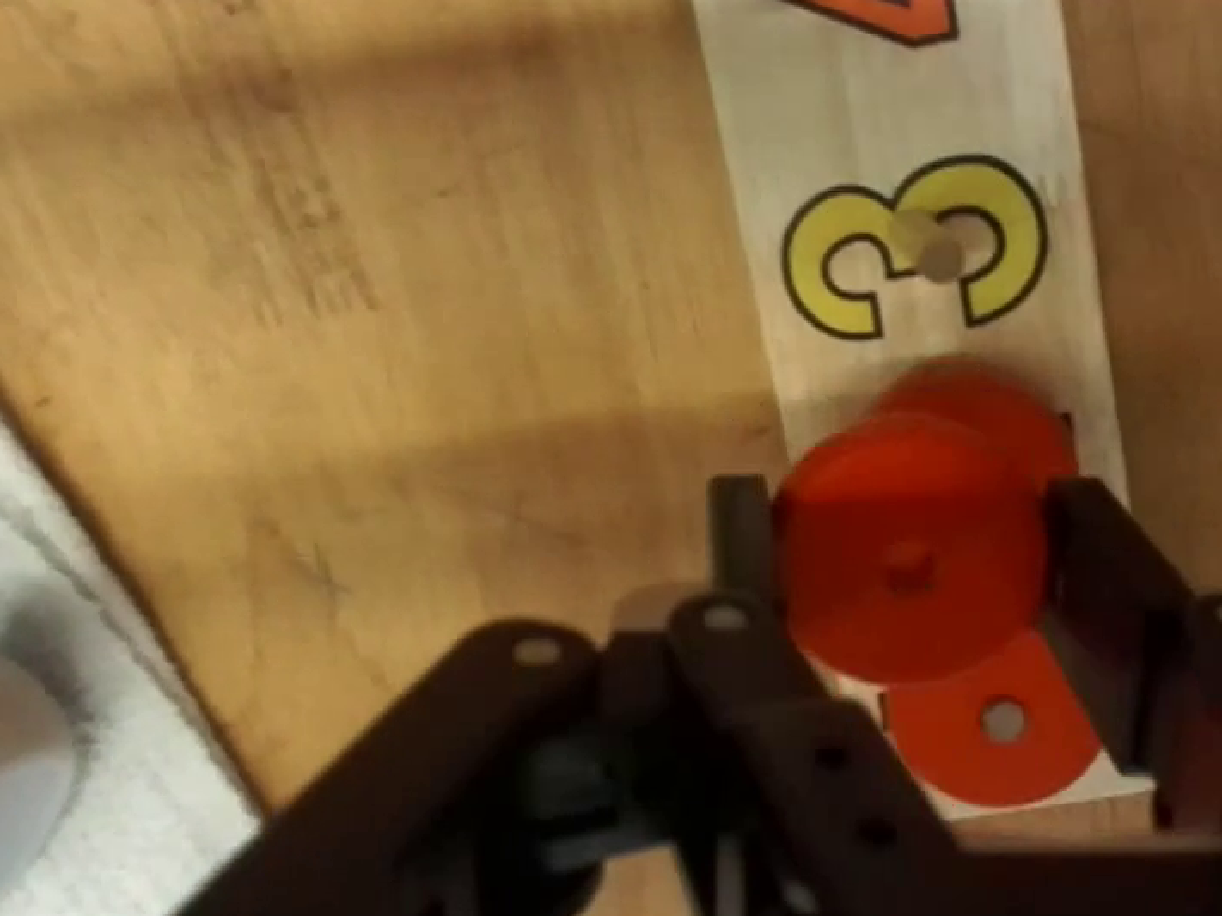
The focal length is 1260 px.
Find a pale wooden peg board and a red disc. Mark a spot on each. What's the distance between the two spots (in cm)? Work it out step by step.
Pale wooden peg board: pixel (856, 105), depth ≈ 20.3 cm
Red disc: pixel (910, 530), depth ≈ 16.2 cm
Difference in the image plane ≈ 6.4 cm
Depth difference = 20.3 - 16.2 = 4.1 cm
Straight-line distance = sqrt(difference in the image plane^2 + depth difference^2) = sqrt(6.4^2 + 4.1^2) = 7.6 cm
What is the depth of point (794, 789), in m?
0.092
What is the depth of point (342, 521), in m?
0.231
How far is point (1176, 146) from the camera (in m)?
0.203
